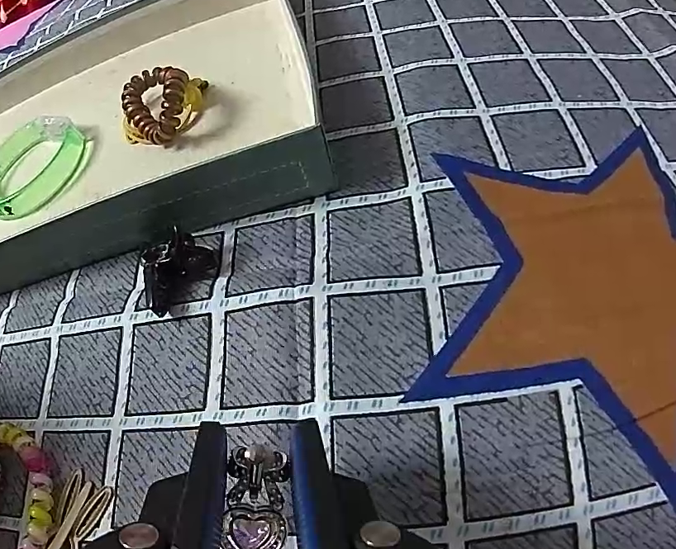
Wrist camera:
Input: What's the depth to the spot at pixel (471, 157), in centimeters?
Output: That's 20.4 cm.
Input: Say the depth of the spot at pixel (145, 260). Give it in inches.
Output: It's 7.3 in away.
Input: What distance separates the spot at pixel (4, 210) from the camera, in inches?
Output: Estimated at 9.3 in.
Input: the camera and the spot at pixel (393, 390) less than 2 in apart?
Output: No
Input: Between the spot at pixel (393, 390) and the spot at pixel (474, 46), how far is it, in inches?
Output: Around 7.6 in, point to point.
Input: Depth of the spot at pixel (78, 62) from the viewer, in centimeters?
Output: Looks like 32.2 cm.
